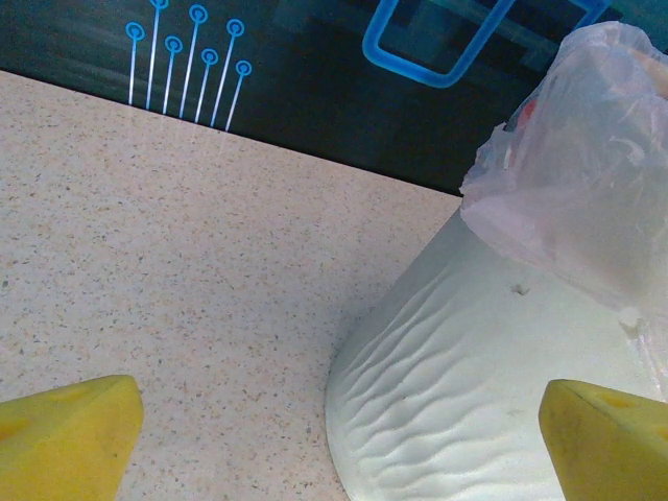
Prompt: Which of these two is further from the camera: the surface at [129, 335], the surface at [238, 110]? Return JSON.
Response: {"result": "surface at [238, 110]"}

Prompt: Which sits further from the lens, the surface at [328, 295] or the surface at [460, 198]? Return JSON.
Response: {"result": "surface at [460, 198]"}

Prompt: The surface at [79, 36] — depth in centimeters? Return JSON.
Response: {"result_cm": 40.2}

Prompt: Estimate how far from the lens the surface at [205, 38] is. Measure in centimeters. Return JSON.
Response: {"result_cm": 41.6}

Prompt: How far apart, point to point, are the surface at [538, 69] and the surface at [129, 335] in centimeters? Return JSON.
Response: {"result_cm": 52.2}

